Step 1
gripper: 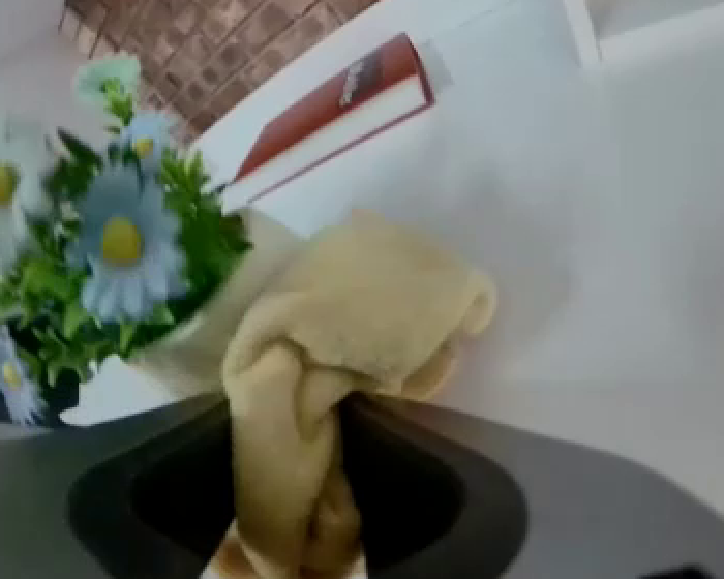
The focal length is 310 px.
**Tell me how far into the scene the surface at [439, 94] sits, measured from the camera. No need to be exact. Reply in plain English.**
Approximately 262 millimeters.

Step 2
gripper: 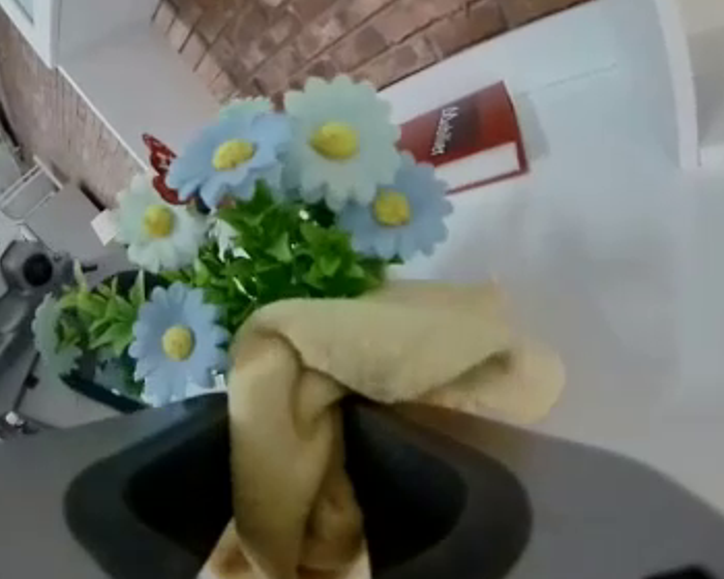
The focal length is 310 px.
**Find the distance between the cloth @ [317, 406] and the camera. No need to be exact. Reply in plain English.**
Somewhere near 91 millimeters.

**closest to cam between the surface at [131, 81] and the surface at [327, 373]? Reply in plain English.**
Going with the surface at [327, 373].

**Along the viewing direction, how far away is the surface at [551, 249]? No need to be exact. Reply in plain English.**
It's 208 millimeters away.

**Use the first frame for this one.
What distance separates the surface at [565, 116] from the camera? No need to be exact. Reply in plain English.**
Looks like 169 millimeters.

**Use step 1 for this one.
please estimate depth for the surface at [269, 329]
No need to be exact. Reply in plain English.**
I'd estimate 92 millimeters.

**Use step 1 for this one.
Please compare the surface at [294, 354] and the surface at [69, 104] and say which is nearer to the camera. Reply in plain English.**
The surface at [294, 354], by the look of it.

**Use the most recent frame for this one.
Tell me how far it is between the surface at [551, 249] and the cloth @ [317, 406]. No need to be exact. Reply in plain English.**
Around 195 millimeters, point to point.

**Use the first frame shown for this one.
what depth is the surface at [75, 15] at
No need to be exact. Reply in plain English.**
About 344 millimeters.

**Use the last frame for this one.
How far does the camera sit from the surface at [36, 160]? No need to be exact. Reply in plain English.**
It's roughly 1815 millimeters from the lens.

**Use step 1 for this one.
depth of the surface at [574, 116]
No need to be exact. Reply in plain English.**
The camera is 165 millimeters from the surface at [574, 116].

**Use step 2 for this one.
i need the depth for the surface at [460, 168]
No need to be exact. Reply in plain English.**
282 millimeters.

